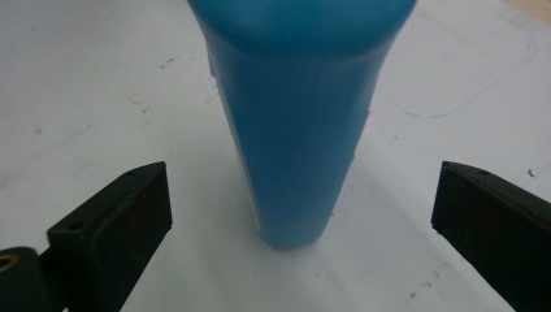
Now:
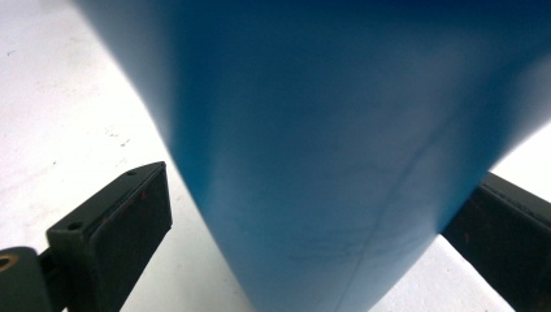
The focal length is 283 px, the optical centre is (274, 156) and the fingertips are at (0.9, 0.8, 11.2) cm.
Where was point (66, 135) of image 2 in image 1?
[96, 103]
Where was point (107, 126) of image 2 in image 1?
[129, 96]
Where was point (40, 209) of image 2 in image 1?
[83, 162]
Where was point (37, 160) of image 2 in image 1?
[73, 123]
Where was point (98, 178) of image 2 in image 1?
[126, 138]
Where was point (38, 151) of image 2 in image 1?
[73, 115]
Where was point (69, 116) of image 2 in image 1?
[96, 86]
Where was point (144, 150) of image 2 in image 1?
[164, 115]
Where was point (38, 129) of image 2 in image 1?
[71, 97]
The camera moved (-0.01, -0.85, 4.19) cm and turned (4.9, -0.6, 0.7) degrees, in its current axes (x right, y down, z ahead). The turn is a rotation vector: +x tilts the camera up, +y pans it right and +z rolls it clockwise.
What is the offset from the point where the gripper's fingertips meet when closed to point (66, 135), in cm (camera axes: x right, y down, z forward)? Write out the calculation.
Match in image 1: (96, 103)
Lens distortion: small
Corrected for the turn = (96, 103) rotated by (-4.9, 0.6, -0.7) degrees = (102, 130)
Shift in x = 102 - 66 = 36 px
Pixels from centre = 102 - 274 = -172 px
Depth = (focal length × move right - pixels from centre × move ahead) / shift = (283 × (-0.01) - (-172) × 4.19) / 36 = (-2.83 - (-720.68)) / 36 = 717.85 / 36 = 19.9 cm
Right of the camera ≈ -14.8 cm
Down from the camera ≈ -1.5 cm
Offset = (right, down, depth) - fingertips = (-14.8, -1.5, 19.9) - (0.9, 0.8, 11.2) = (-15.7, -2.3, 8.7) cm
Between the fingers? no
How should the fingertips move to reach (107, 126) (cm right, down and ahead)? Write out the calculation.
Match in image 1: (129, 96)
Lens distortion: small
Corrected for the turn = (129, 96) rotated by (-4.9, 0.6, -0.7) degrees = (134, 123)
Shift in x = 134 - 107 = 27 px
Pixels from centre = 134 - 274 = -140 px
Depth = (focal length × move right - pixels from centre × move ahead) / shift = (283 × (-0.01) - (-140) × 4.19) / 27 = (-2.83 - (-586.6)) / 27 = 583.77 / 27 = 21.6 cm
Right of the camera ≈ -12.9 cm
Down from the camera ≈ -2.3 cm
Offset = (right, down, depth) - fingertips = (-12.9, -2.3, 21.6) - (0.9, 0.8, 11.2) = (-13.8, -3.1, 10.4) cm
Between the fingers? no
